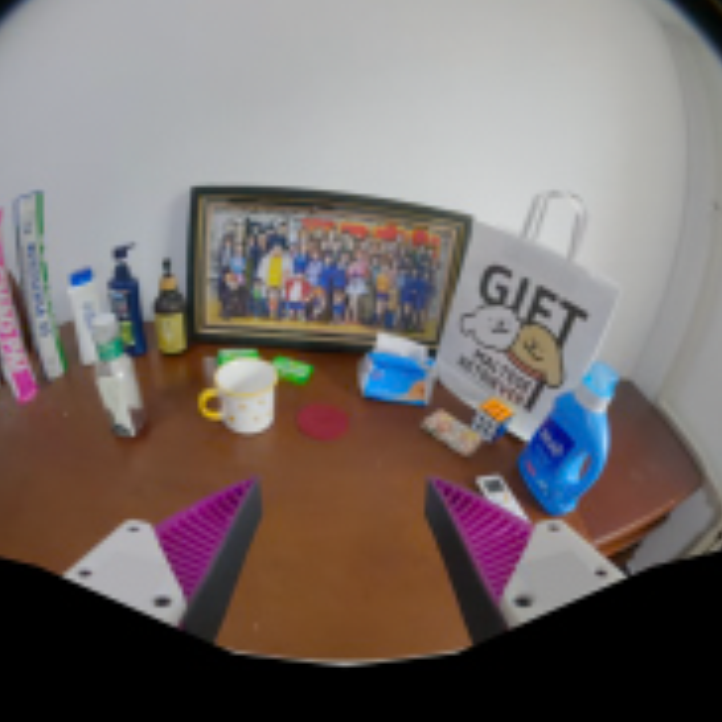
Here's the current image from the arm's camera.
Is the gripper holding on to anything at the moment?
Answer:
No, the gripper is open with nothing between its fingers.
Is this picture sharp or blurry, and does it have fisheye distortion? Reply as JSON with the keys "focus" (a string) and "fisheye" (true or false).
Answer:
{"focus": "blurry", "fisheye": true}
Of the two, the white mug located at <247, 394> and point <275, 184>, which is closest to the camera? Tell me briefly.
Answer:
the white mug located at <247, 394>
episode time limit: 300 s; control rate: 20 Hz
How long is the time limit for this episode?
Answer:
300 seconds
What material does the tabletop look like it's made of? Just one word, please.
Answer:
Wood
